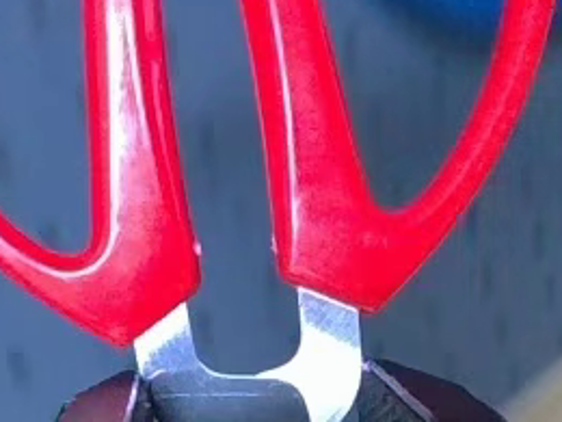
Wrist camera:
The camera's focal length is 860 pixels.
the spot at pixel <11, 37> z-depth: 18.4 cm.
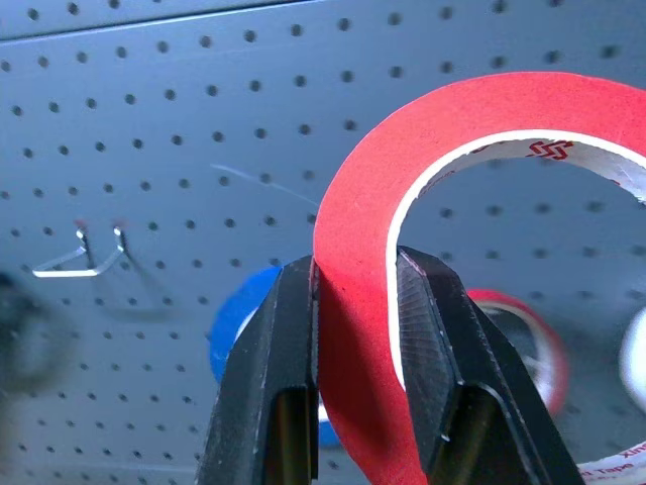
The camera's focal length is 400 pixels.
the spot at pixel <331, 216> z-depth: 9.6 cm.
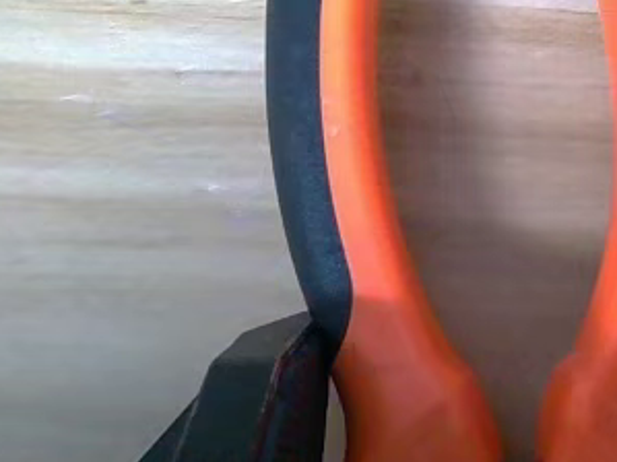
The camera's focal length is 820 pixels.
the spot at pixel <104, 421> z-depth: 11.1 cm.
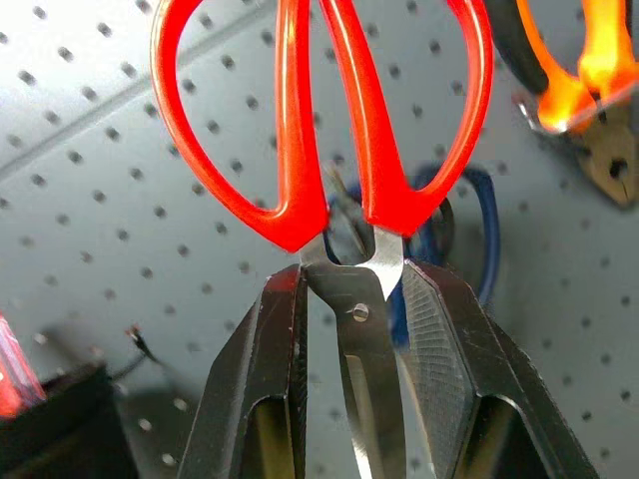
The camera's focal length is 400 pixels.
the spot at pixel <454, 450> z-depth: 6.6 cm.
